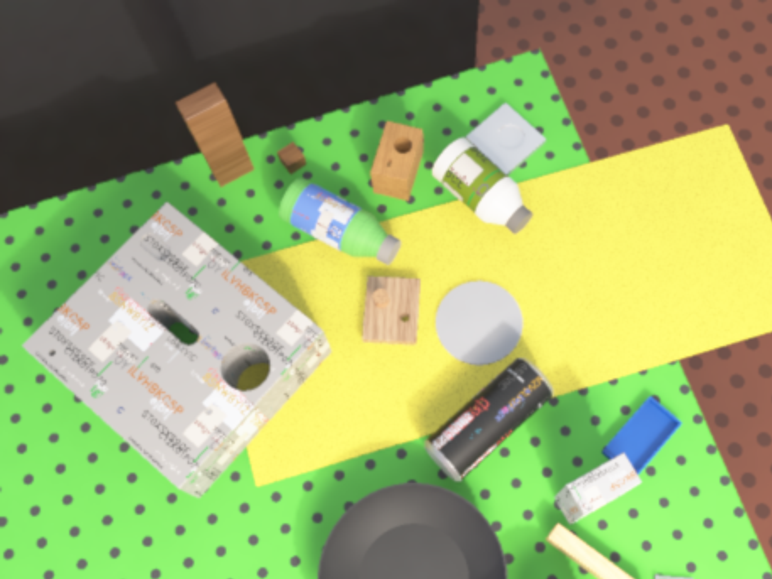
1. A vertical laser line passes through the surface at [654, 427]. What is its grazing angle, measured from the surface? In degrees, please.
90 deg
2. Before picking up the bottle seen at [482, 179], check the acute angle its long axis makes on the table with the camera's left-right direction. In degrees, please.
46 deg
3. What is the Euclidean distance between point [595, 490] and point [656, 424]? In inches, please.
6 in
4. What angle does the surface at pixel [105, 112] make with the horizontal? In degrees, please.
90 deg
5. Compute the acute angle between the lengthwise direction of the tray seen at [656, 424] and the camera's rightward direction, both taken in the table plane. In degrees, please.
46 deg
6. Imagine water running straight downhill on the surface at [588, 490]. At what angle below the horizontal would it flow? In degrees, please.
0 deg
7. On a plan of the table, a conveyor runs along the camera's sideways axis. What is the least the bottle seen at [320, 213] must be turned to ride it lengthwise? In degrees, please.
30 deg
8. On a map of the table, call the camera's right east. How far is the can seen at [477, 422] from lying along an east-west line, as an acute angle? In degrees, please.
41 deg
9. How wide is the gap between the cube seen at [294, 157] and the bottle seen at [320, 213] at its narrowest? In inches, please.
1 in
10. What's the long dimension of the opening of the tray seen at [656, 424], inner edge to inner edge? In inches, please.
3 in
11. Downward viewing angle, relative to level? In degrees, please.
70 deg
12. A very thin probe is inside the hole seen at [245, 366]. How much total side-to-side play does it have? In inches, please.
2 in
